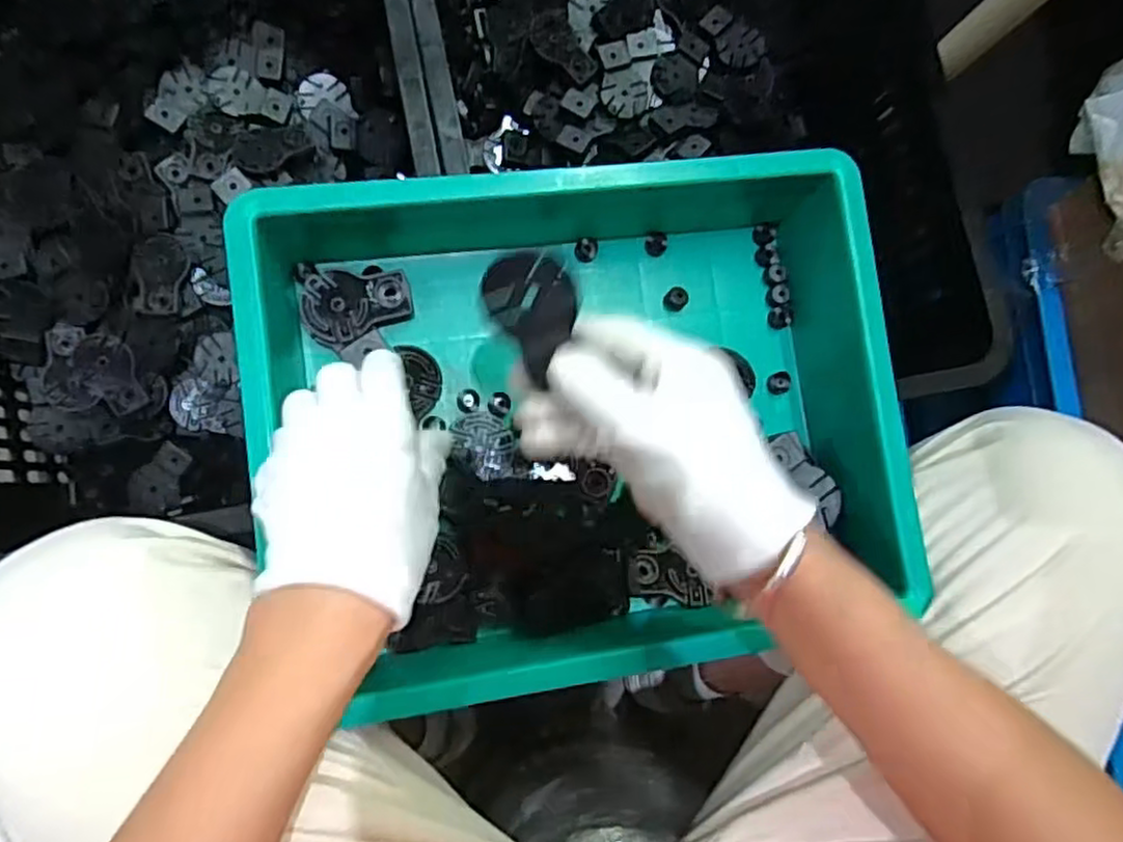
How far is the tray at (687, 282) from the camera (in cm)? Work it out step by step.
Edge pixels: (248, 468), (892, 357)
Physical size ≈ 37.1 cm
Size in the image = sqrt((892 - 248)^2 + (468 - 357)^2) = 653 px
Focal length ≈ 720 px
Depth = focal length * physical size / size in the image = 720 * 37.1 / 653 = 40.9 cm
